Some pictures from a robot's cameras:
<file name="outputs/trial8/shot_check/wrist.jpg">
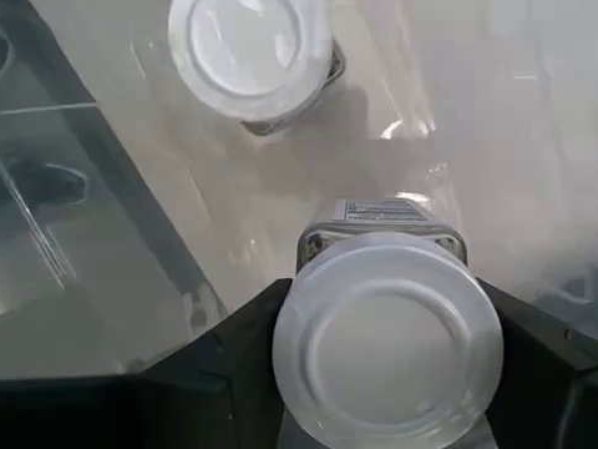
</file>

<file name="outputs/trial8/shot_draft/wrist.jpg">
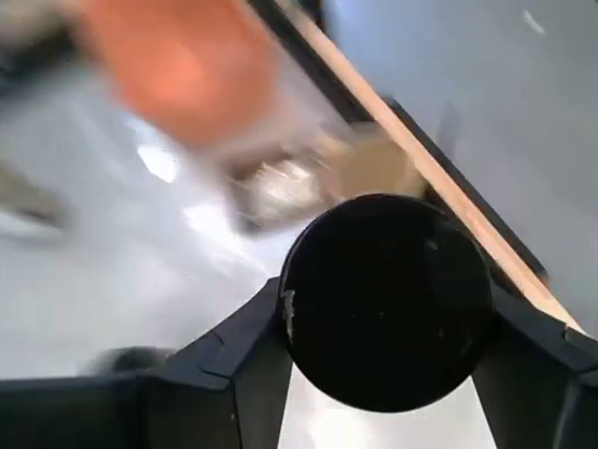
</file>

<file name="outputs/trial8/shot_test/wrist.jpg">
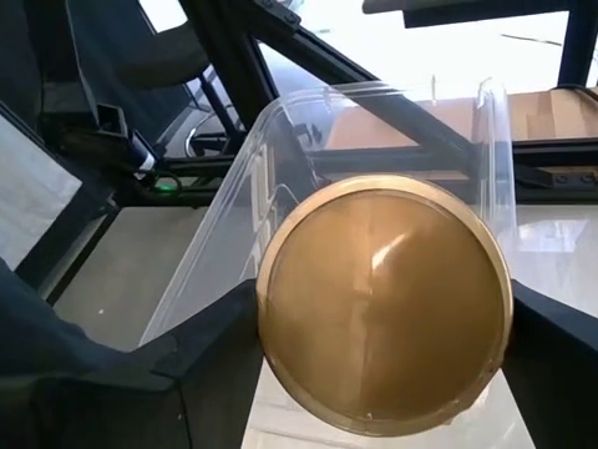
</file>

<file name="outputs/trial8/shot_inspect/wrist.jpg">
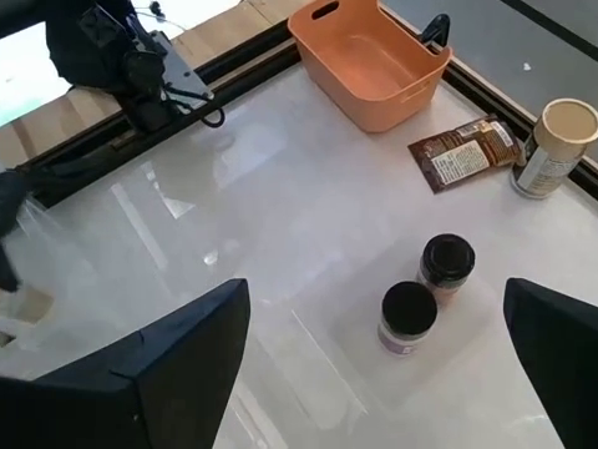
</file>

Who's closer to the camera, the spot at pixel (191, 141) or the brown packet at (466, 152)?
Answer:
brown packet at (466, 152)
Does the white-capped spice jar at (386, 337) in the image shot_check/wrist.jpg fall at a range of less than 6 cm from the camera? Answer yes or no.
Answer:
No.
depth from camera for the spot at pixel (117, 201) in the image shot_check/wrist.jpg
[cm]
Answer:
24.9
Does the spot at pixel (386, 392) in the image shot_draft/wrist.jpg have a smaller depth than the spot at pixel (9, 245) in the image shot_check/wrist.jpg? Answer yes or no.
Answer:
Yes.
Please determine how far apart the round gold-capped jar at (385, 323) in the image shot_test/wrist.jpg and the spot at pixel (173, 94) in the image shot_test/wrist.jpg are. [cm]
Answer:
238.0
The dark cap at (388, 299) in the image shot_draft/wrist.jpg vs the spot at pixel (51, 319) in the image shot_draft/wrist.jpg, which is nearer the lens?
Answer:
dark cap at (388, 299) in the image shot_draft/wrist.jpg
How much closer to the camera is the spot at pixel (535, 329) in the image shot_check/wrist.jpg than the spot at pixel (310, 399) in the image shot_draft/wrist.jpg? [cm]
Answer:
25.9
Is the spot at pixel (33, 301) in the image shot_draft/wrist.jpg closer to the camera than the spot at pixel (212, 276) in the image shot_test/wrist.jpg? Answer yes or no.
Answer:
No.
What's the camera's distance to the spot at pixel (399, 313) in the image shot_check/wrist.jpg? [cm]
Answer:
7.6
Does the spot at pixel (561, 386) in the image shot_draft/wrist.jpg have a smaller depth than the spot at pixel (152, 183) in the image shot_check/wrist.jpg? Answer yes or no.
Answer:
Yes.
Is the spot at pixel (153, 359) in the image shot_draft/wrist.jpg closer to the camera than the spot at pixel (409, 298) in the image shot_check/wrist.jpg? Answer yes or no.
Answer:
No.
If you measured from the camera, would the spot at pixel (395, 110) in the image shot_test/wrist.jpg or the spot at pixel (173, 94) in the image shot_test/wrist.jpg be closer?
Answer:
spot at pixel (395, 110) in the image shot_test/wrist.jpg
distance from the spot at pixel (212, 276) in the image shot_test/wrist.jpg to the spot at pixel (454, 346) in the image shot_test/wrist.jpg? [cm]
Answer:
22.9
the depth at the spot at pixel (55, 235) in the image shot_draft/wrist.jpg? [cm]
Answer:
42.7
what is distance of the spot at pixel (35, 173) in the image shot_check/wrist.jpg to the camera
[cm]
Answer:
25.0
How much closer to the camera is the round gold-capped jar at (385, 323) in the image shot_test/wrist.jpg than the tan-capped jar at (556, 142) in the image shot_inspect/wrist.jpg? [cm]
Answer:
28.5
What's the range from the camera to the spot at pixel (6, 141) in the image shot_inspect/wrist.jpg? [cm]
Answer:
62.6
